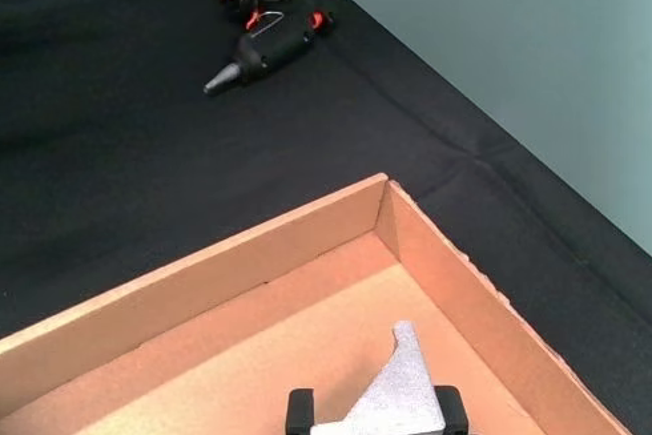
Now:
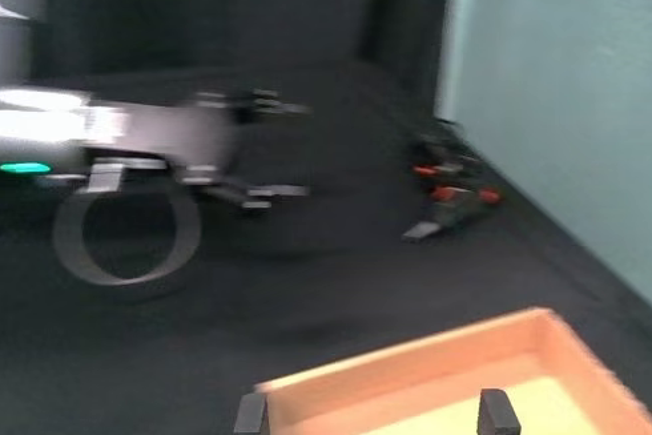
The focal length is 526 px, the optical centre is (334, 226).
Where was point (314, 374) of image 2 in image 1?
[10, 342]
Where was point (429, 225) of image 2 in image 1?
[231, 68]
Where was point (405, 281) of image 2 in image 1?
[199, 153]
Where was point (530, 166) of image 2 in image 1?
out of view
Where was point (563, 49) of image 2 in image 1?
out of view
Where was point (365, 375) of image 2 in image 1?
[113, 320]
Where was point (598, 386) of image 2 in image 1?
[452, 275]
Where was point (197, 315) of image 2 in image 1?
out of view
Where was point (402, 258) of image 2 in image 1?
[195, 120]
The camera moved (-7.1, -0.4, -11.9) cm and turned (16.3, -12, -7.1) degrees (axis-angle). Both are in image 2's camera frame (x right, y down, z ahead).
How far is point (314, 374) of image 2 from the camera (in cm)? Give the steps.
Same point in image 1: (10, 342)
Lens distortion: small
Corrected for the turn = (10, 342) rotated by (-16.3, 12, 7.1) degrees = (104, 456)
Shift in x = 104 - 314 = -210 px
Pixels from centre = 104 - 334 = -230 px
Depth = (focal length * move right - pixels from centre * move ahead) / shift = (526 * (-7.1) - (-230) * (-11.9)) / (-210) = (-3734.6 - 2737) / (-210) = -6471.6 / (-210) = 30.8 cm
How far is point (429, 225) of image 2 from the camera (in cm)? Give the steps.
Same point in image 1: (231, 68)
Lens distortion: small
Corrected for the turn = (231, 68) rotated by (-16.3, 12, 7.1) degrees = (355, 219)
Shift in x = 355 - 429 = -74 px
Pixels from centre = 355 - 334 = 21 px
Depth = (focal length * move right - pixels from centre * move ahead) / shift = (526 * (-7.1) - 21 * (-11.9)) / (-74) = (-3734.6 - (-249.9)) / (-74) = -3484.7 / (-74) = 47.1 cm
